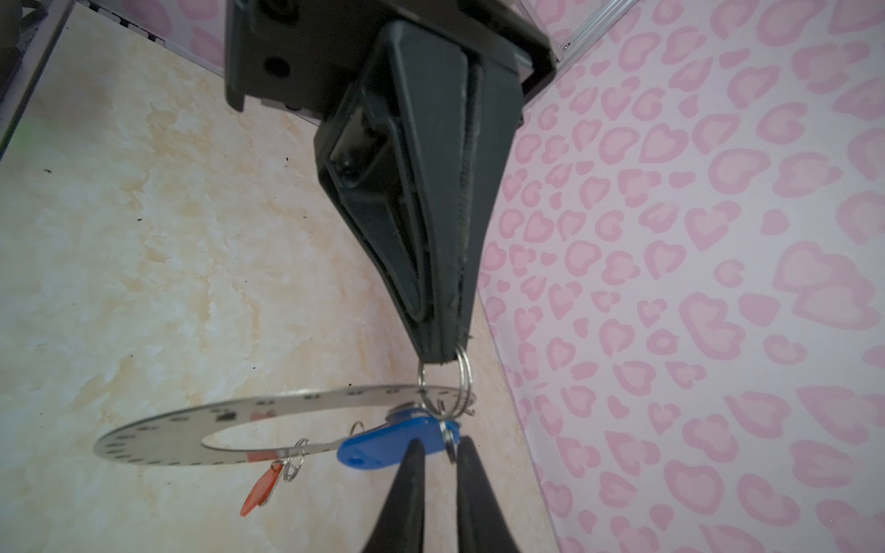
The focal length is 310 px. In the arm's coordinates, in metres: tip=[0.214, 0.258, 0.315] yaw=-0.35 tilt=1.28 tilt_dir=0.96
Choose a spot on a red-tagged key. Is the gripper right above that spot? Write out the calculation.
Red-tagged key: at (265, 485)
Going straight down, the gripper lands at: (379, 471)
Gap right in the image ≈ 0.042 m (measured parallel to the ground, though from here the point appears left of the landing spot)
Gap up in the image ≈ 0.033 m (measured parallel to the ground, though from here the point appears below the landing spot)
Image right, in the arm's axes = (cos(yaw), sin(yaw)) = (cos(-0.35), sin(-0.35)) = (0.939, -0.343)
Image up, in the arm's axes = (-sin(yaw), cos(yaw)) = (0.343, 0.939)
Move = gap right × image right + gap up × image up = 0.042 × (0.939, -0.343) + 0.033 × (0.343, 0.939) = (0.051, 0.017) m
Target = tip + move = (0.214, 0.258) + (0.051, 0.017) = (0.265, 0.275) m
Distance to move = √(0.051² + 0.017²) = 0.054 m
Lined up (within 0.02 m)? 0.054 ≥ 0.02, so no
